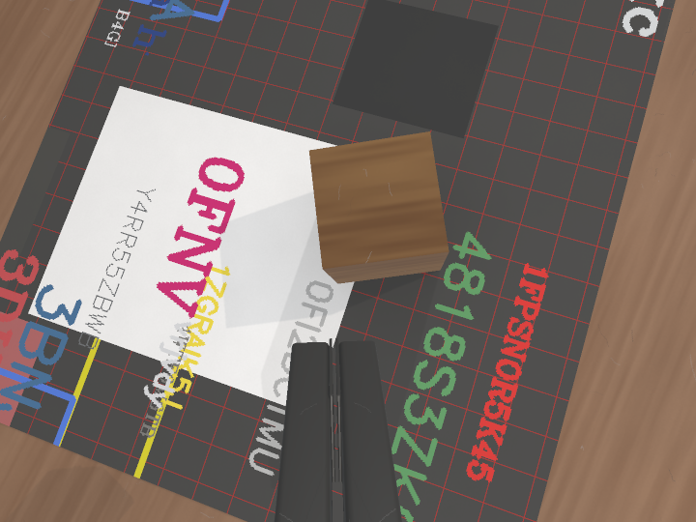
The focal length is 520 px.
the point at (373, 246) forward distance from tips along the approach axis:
68 mm.
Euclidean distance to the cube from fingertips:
79 mm.
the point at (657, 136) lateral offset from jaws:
Right by 141 mm.
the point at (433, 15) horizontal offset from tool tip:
Right by 50 mm.
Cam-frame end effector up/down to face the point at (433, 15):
Up.
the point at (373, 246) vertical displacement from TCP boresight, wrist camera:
Up by 4 mm.
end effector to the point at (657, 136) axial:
121 mm.
